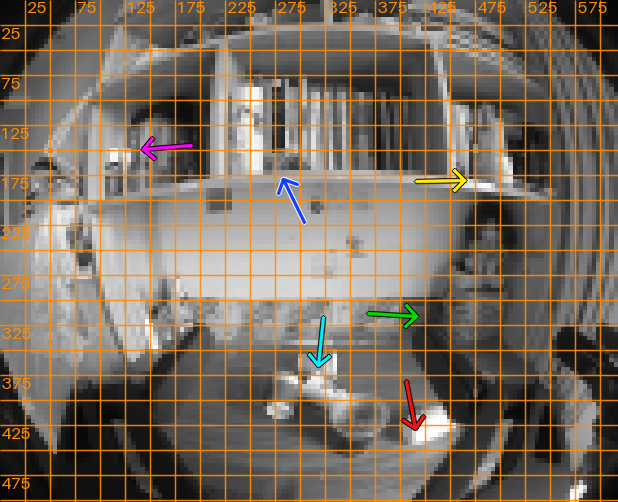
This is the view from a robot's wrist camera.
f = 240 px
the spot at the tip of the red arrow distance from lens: 0.30 m
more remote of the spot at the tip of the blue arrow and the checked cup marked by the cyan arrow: The checked cup marked by the cyan arrow
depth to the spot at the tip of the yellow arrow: 0.32 m
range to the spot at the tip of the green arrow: 0.72 m
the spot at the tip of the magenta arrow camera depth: 0.47 m
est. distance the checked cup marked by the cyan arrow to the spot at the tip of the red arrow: 0.26 m
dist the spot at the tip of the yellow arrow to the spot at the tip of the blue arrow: 0.30 m
